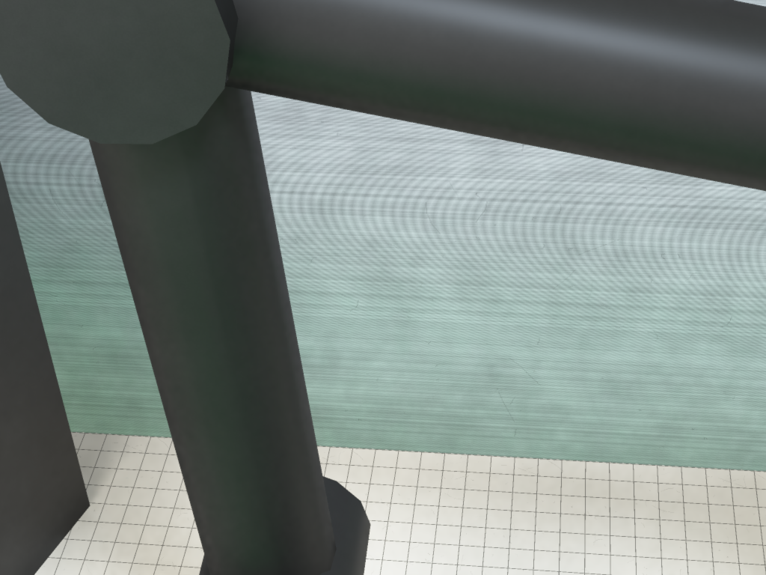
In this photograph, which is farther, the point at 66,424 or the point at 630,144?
the point at 66,424

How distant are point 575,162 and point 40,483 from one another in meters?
0.54

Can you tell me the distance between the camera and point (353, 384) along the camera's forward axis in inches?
57.08

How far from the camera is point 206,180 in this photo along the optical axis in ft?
2.13

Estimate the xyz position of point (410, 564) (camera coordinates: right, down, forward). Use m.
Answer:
(0.022, 0.228, 1.143)

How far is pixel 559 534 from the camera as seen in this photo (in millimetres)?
1161

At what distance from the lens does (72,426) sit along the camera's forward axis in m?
1.54

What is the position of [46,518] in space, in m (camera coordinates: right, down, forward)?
(-0.278, 0.190, 1.147)

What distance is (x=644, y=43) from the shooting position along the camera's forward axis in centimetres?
58.8

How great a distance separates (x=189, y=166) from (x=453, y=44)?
139mm

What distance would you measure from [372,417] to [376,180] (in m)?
0.31

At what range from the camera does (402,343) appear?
55.31 inches

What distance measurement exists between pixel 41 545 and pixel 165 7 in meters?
0.70

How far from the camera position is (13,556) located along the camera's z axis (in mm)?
1116

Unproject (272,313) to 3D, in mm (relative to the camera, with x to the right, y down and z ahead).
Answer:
(-57, 13, 721)

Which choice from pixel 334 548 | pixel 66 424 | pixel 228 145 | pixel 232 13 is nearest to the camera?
pixel 232 13

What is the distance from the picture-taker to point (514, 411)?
144.7cm

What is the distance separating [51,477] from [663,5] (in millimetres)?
725

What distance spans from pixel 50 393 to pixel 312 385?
0.40m

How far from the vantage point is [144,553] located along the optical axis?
116.4 cm

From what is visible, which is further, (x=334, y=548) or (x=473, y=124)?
(x=334, y=548)

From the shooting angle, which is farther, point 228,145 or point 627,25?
point 228,145

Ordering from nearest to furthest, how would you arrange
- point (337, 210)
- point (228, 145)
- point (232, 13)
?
point (232, 13) < point (228, 145) < point (337, 210)
